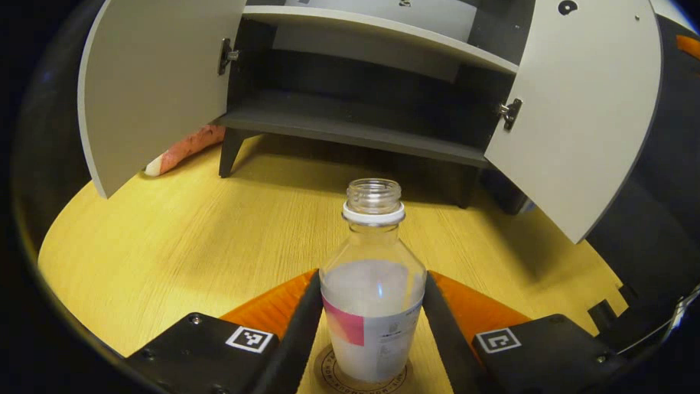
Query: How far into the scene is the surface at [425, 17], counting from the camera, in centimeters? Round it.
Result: about 43 centimeters
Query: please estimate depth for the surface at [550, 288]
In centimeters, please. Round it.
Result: about 26 centimeters
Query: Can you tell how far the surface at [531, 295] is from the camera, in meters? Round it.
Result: about 0.25 meters
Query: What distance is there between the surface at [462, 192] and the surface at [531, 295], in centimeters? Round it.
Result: about 24 centimeters
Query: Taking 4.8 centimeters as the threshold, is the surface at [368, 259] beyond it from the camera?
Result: yes
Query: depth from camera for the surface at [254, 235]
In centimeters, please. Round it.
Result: about 29 centimeters
